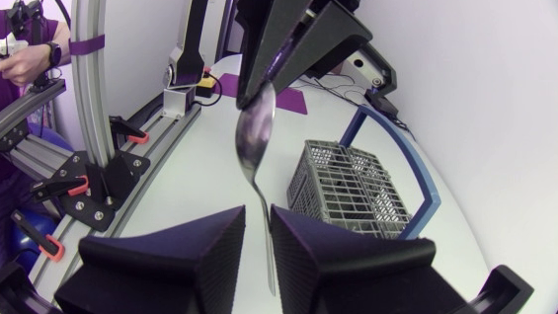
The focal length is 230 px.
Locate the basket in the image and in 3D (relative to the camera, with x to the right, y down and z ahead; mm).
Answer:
(348, 188), at (96, 43, 299)

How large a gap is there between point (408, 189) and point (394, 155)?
0.18 m

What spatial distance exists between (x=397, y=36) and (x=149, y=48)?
6.381 feet

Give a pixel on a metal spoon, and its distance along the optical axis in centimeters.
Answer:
(255,134), 7.7 centimeters

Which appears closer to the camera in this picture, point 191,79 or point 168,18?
point 191,79

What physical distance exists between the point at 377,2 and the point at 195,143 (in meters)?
1.76

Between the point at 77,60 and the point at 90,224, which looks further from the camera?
the point at 90,224

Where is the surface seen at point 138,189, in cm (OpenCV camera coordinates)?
(-22.1, 5.3, 30.4)

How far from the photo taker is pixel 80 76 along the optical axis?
0.517 feet

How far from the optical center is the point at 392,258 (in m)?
0.04

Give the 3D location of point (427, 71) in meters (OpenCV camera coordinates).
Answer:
(0.722, -0.400, 0.852)

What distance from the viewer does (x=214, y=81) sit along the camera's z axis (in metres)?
0.67

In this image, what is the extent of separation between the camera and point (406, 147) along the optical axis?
0.22 m

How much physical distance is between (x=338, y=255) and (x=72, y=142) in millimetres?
1708

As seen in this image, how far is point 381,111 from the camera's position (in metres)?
1.04

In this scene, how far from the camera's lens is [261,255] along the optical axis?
1.027 feet

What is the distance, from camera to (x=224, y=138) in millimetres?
524

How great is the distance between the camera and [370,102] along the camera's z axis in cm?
113.5

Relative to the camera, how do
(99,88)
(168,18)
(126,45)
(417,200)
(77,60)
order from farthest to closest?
(168,18)
(126,45)
(417,200)
(99,88)
(77,60)
